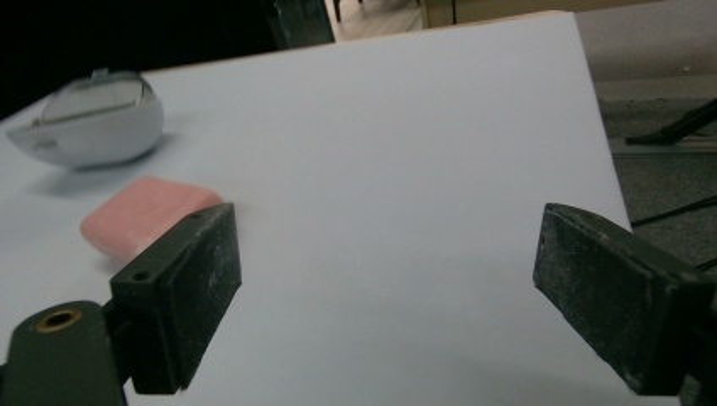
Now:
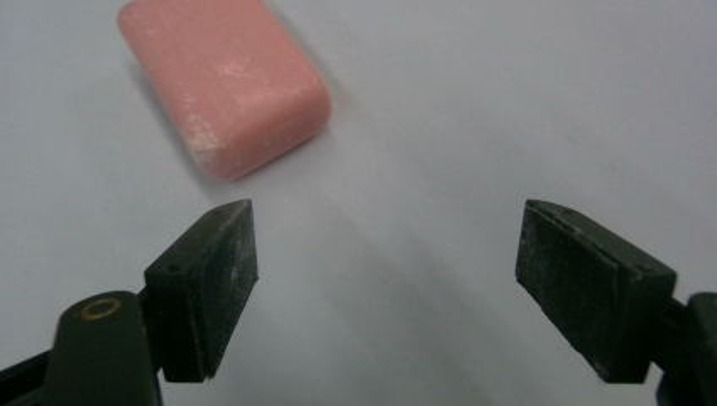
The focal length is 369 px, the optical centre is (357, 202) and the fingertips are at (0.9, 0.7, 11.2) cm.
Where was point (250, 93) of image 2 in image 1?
[171, 212]
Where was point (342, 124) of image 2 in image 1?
[246, 219]
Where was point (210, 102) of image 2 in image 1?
[145, 227]
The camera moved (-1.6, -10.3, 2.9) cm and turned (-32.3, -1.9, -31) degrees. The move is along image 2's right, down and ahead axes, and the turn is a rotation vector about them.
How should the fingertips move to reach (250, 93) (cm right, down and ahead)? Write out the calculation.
In image 1: (171, 212)
Lens distortion: small
Without the rotation = (171, 212) rotated by (32.3, 1.9, 31) degrees = (232, -133)
Shift in y = -133 − 93 = -226 px
Pixels from centre = -133 − 202 = -335 px
Depth = (focal length × move down − pixels from centre × move ahead) ÷ shift = (369 × (-10.3) − (-335) × 2.9) ÷ (-226) = (-3800.7 − (-971.5)) ÷ (-226) = -2829.2 ÷ (-226) = 12.5 cm
Right of the camera = (x − centre x) × depth ÷ focal length = (250 − 357) × 12.5 ÷ 369 = -3.6 cm
Down from the camera = (y − centre y) × depth ÷ focal length = (93 − 202) × 12.5 ÷ 369 = -3.7 cm
Offset = (right, down, depth) − fingertips = (-3.6, -3.7, 12.5) − (0.9, 0.7, 11.2) = (-4.5, -4.4, 1.3) cm
Between the fingers? no
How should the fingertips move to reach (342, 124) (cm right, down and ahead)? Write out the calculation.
In image 1: (246, 219)
Lens distortion: small
Without the rotation = (246, 219) rotated by (32.3, 1.9, 31) degrees = (310, -69)
Shift in y = -69 − 124 = -193 px
Pixels from centre = -69 − 202 = -271 px
Depth = (focal length × move down − pixels from centre × move ahead) ÷ shift = (369 × (-10.3) − (-271) × 2.9) ÷ (-193) = (-3800.7 − (-785.9)) ÷ (-193) = -3014.8 ÷ (-193) = 15.6 cm
Right of the camera = (x − centre x) × depth ÷ focal length = (342 − 357) × 15.6 ÷ 369 = -0.6 cm
Down from the camera = (y − centre y) × depth ÷ focal length = (124 − 202) × 15.6 ÷ 369 = -3.3 cm
Offset = (right, down, depth) − fingertips = (-0.6, -3.3, 15.6) − (0.9, 0.7, 11.2) = (-1.5, -4.0, 4.4) cm
Between the fingers? no
